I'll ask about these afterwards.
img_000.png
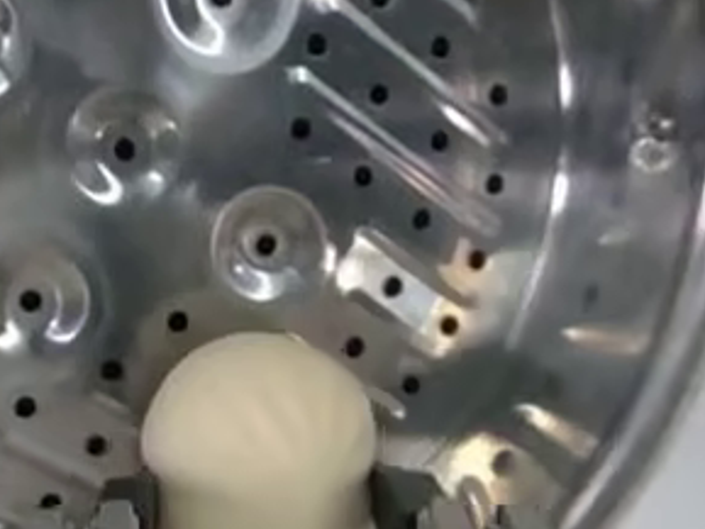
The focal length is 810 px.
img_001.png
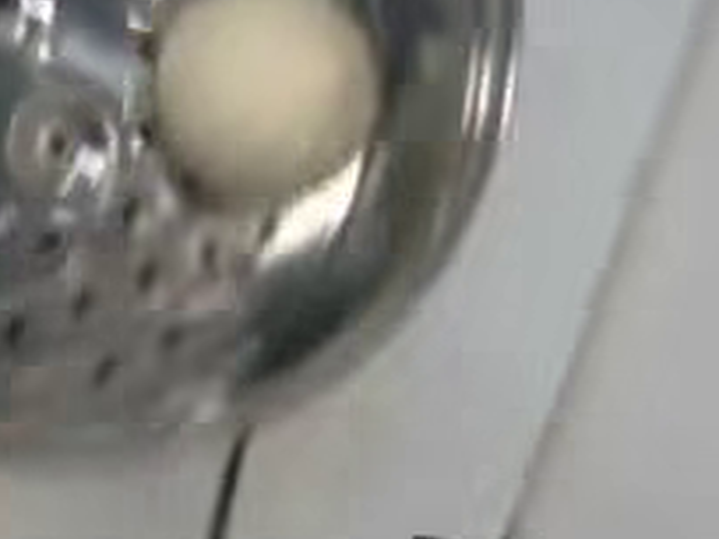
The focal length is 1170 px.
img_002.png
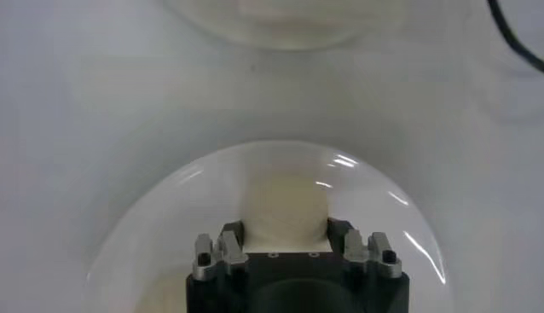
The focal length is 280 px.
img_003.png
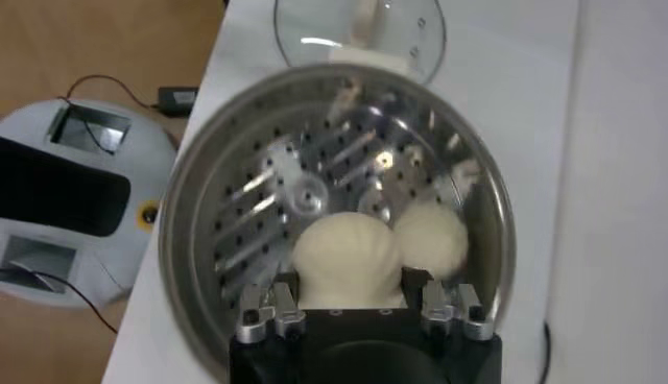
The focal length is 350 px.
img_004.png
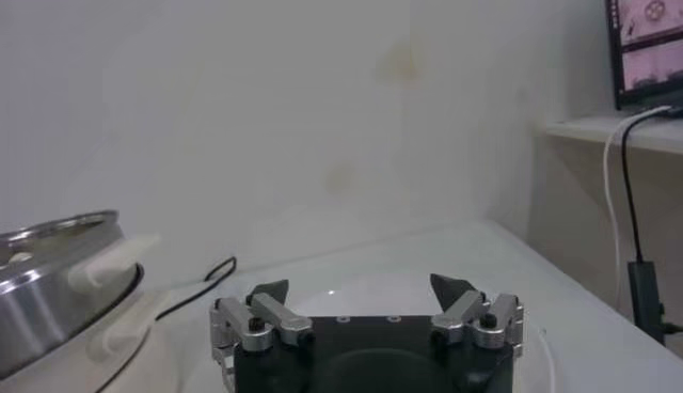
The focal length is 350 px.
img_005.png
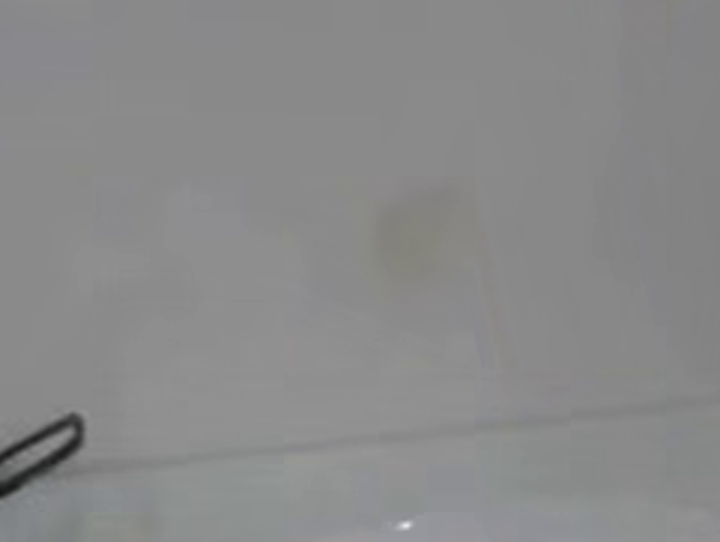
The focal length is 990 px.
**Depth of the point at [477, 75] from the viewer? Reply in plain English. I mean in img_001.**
37cm, roughly.

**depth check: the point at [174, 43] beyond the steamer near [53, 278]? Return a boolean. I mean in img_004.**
True

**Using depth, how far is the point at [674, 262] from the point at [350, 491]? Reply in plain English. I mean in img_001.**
I'd say 21cm.

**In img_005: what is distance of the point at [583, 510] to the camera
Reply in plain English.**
47cm from the camera.

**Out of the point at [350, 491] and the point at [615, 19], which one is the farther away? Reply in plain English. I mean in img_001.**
The point at [615, 19], I'd say.

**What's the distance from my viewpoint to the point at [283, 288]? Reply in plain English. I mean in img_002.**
That's 13cm.

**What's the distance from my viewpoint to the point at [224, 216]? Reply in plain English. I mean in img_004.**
Its depth is about 68cm.

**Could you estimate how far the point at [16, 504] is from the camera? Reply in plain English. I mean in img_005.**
Roughly 65cm.

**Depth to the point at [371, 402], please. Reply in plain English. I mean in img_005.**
It's roughly 68cm from the lens.

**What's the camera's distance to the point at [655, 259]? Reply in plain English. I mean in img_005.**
66cm or so.

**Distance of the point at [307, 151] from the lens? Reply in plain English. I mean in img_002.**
Approximately 23cm.

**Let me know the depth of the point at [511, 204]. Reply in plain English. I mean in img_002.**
Around 29cm.

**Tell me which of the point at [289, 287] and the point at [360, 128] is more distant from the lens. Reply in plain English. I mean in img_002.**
My answer is the point at [360, 128].

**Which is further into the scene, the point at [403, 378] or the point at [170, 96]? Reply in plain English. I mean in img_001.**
That's the point at [403, 378].

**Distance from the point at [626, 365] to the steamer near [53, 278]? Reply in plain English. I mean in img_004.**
They're about 50cm apart.

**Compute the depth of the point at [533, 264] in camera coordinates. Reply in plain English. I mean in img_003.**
It's roughly 53cm from the lens.

